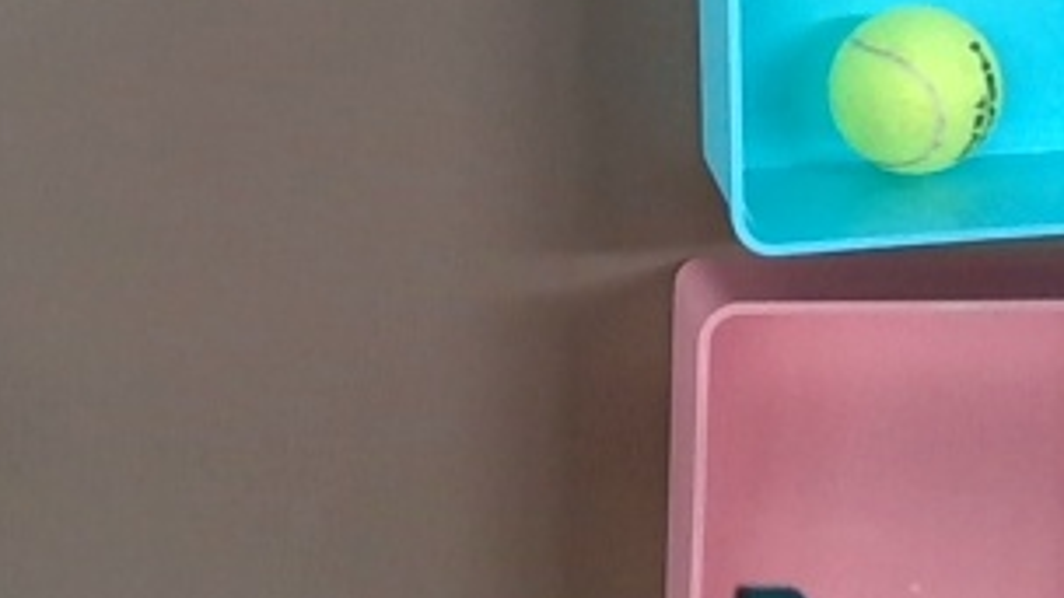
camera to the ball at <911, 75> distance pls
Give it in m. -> Its depth is about 0.519 meters.
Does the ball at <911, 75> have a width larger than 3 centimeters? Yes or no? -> Yes.
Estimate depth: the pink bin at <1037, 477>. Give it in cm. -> Around 59.9 centimeters.
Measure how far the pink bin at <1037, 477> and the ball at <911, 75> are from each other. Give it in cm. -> Approximately 21.1 centimeters.
